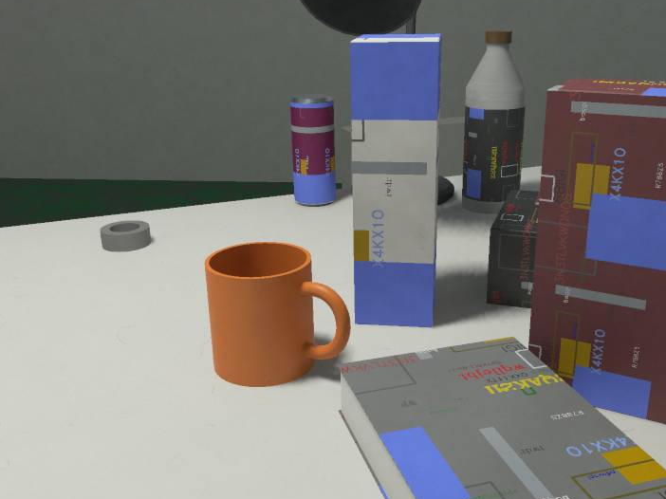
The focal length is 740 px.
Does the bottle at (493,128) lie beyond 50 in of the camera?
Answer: no
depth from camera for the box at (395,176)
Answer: 22.1 in
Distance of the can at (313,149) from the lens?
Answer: 35.6 in
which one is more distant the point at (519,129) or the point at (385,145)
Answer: the point at (519,129)
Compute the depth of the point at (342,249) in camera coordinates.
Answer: 30.7 in
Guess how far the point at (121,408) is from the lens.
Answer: 19.5 in
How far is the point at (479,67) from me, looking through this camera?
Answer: 33.7 in
